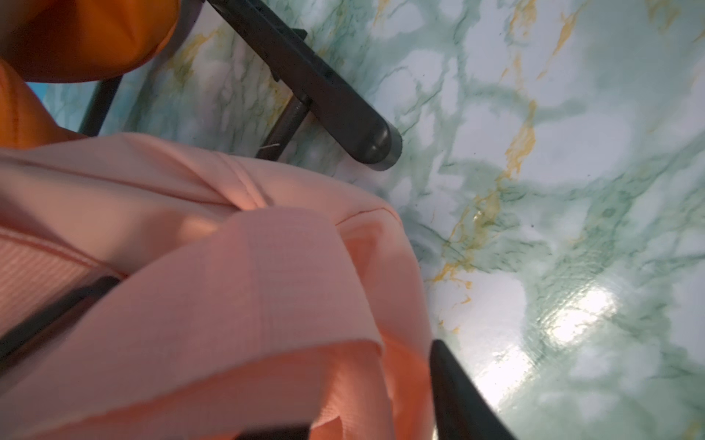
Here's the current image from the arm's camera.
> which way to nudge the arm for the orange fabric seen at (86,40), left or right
left
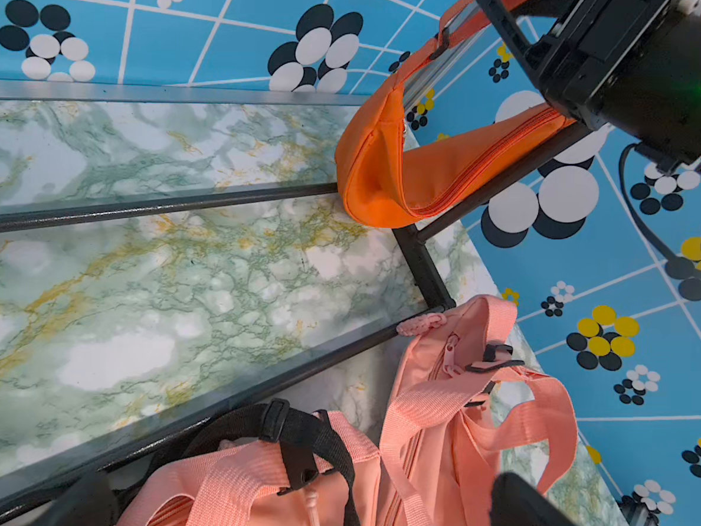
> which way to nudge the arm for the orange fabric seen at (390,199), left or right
right
